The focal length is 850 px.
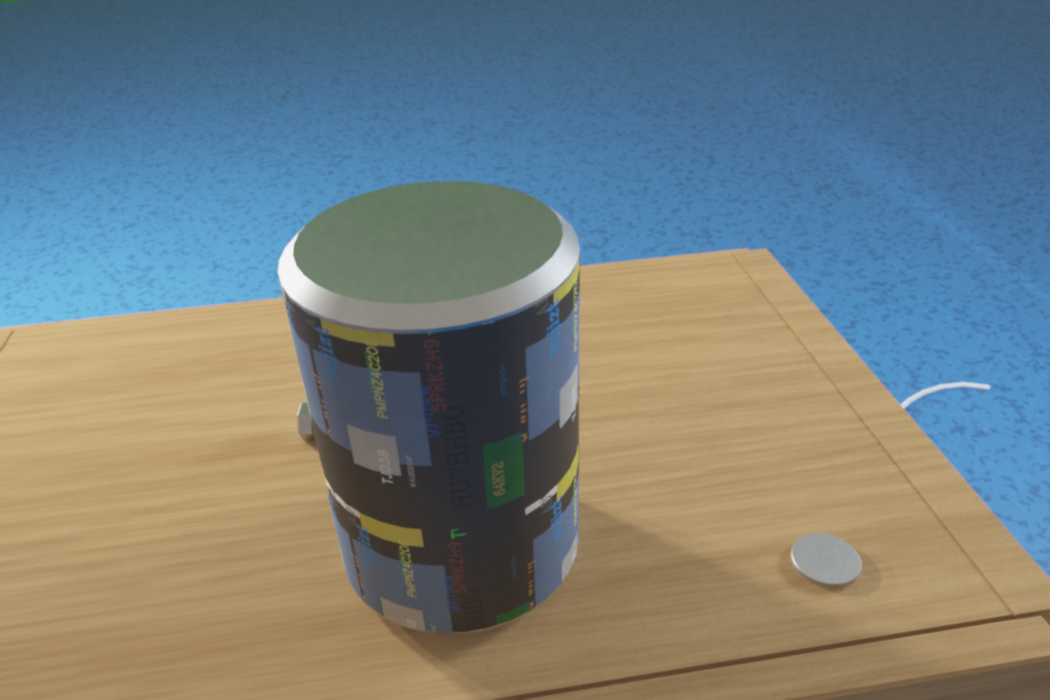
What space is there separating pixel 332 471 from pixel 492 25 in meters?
1.86

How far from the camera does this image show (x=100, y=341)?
37.8 centimetres

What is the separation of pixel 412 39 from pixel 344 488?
1777mm

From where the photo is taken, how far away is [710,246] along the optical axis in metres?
1.01

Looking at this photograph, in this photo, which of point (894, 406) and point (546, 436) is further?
point (894, 406)

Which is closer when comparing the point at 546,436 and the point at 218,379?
the point at 546,436

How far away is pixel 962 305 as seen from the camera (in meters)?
0.88

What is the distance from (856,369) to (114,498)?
283 millimetres

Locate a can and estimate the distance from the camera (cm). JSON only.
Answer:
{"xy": [444, 396], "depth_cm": 19.1}

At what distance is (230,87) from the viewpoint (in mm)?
1594

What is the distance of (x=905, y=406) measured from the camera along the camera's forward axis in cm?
74.1

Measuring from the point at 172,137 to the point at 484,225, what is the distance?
4.371ft

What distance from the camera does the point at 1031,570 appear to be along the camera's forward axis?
0.835 ft

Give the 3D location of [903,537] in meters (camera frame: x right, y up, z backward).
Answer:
(0.119, -0.059, -0.267)

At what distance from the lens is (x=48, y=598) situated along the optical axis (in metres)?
0.26

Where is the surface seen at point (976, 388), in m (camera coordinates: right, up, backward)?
(0.405, -0.034, -0.762)

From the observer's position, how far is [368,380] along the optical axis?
0.626ft

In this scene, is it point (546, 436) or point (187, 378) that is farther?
point (187, 378)
